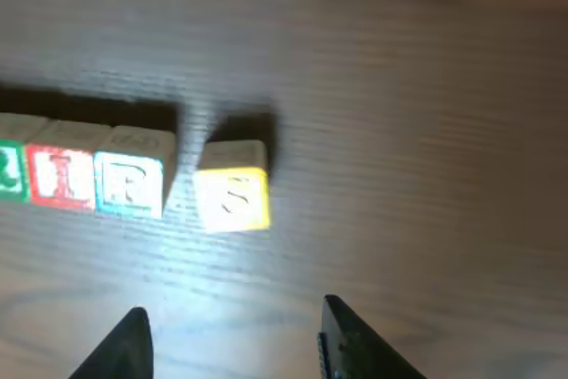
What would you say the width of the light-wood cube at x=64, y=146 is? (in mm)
28 mm
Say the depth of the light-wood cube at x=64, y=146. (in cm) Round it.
18 cm
